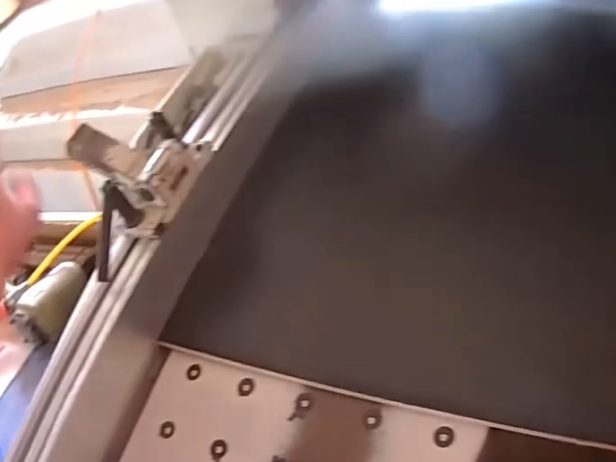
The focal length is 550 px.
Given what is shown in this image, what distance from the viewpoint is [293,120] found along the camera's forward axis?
85.1 cm

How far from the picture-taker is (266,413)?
570mm

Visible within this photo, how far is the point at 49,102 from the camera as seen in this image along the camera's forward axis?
4.389ft

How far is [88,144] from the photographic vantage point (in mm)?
681

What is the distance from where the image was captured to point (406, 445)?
50.0cm

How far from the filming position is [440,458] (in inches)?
18.94

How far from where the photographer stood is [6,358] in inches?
31.47

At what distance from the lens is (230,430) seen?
57.0cm

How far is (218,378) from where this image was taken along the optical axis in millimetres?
619
